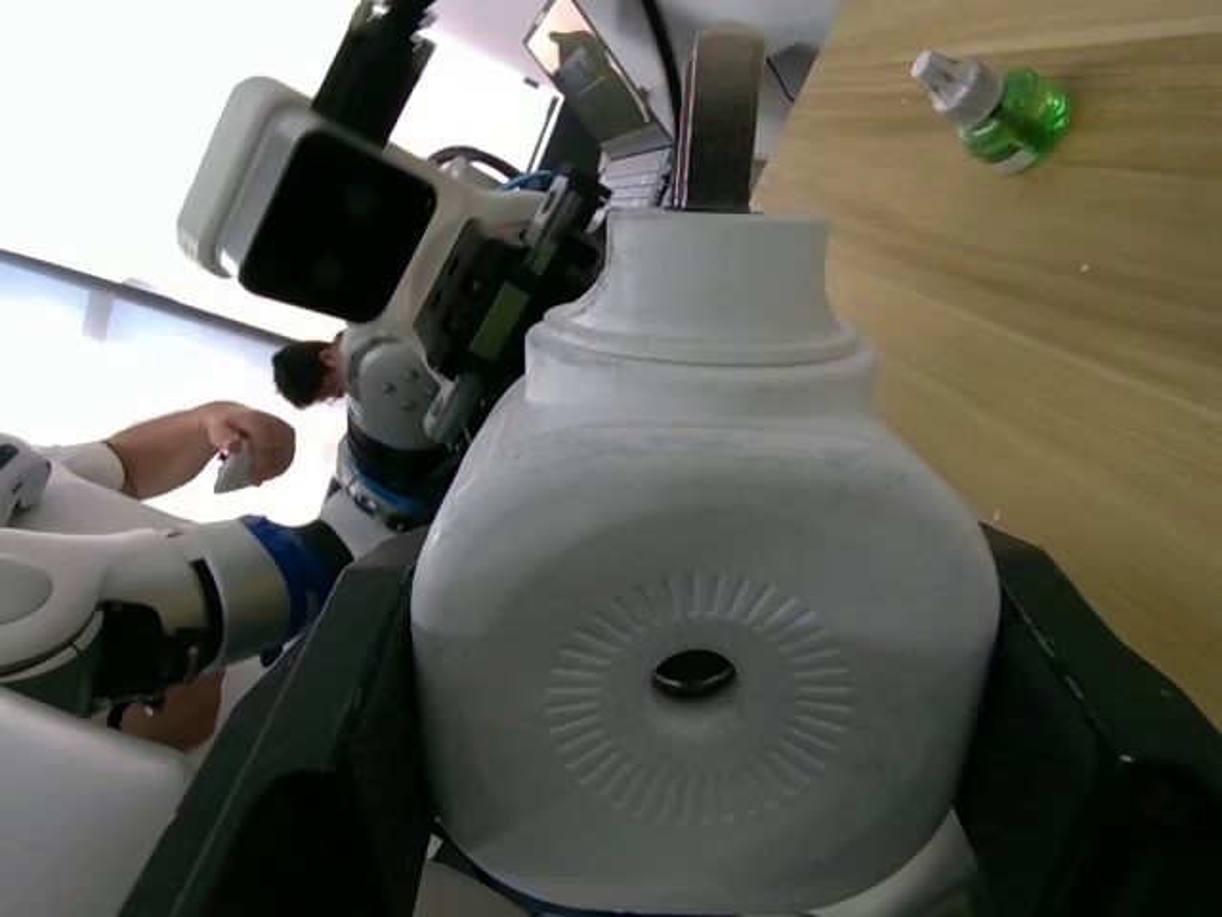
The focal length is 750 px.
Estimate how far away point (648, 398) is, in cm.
6.9
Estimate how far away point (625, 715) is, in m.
0.073
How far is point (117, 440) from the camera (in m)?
0.931
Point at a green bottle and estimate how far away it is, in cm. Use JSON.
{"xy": [1012, 115], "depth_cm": 35.5}
